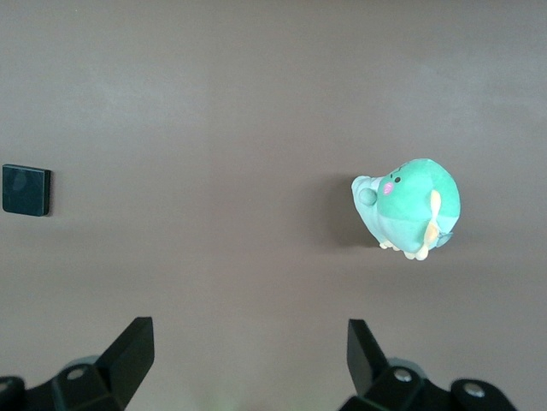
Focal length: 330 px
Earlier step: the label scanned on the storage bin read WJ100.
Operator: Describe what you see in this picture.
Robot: A green plush toy with pink cheeks and a small dark square object lie apart on a plain greyish surface, with two black gripper fingers at the bottom edge.
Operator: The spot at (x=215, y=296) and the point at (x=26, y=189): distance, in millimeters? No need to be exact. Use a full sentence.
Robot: A straight line from the spot at (x=215, y=296) to the point at (x=26, y=189) would be 379 millimeters long.
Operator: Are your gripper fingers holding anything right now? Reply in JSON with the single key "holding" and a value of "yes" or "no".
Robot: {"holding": "no"}
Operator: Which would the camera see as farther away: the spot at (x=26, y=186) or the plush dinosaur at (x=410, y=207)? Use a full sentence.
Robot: Looking at the spot at (x=26, y=186) and the plush dinosaur at (x=410, y=207), the one further back is the spot at (x=26, y=186).
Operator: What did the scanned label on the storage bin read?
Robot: The storage bin's label read WJ100.
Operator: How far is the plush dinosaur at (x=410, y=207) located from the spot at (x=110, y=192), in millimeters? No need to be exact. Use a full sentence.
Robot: The plush dinosaur at (x=410, y=207) and the spot at (x=110, y=192) are 496 millimeters apart.
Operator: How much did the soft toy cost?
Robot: Can't tell from the photo.
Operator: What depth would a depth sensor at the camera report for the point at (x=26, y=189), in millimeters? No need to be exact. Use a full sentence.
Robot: The distance from the camera to the point at (x=26, y=189) is 568 millimeters.
